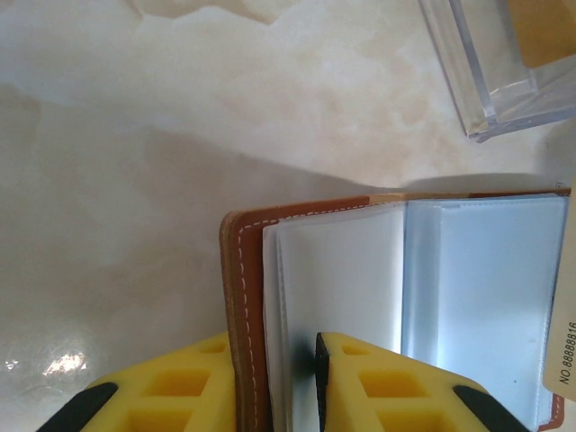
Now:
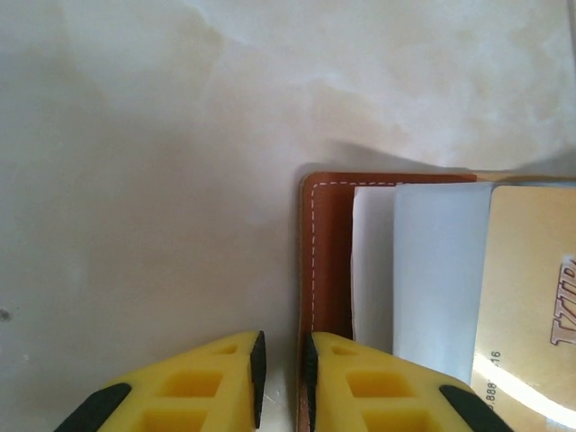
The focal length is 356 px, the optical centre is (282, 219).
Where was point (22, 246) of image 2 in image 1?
out of view
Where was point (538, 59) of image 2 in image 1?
[396, 67]
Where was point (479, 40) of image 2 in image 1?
[323, 58]
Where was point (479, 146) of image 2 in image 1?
[340, 160]
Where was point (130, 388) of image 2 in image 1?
on the gripper
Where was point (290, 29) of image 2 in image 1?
[110, 83]
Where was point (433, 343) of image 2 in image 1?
hidden
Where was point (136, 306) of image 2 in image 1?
out of view
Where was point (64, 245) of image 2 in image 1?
out of view
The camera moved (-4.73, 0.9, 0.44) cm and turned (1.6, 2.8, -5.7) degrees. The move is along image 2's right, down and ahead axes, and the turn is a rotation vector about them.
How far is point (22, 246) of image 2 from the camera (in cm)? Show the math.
Match in image 1: out of view, so can't triangulate
Depth ≈ 7.2 cm
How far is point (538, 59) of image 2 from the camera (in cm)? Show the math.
Match in image 1: (396, 67)
Lens distortion: small
With the camera's turn undone = (396, 67) rotated by (-1.6, -2.8, 5.7) degrees = (390, 92)
Parallax in x = 390 − 538 = -148 px
Pixels from centre = 390 − 282 = 108 px
Depth = (focal length × move right − pixels from centre × move ahead) / parallax = (356 × (-4.73) − 108 × 0.44) / (-148) = (-1683.88 − 47.52) / (-148) = -1731.4 / (-148) = 11.7 cm
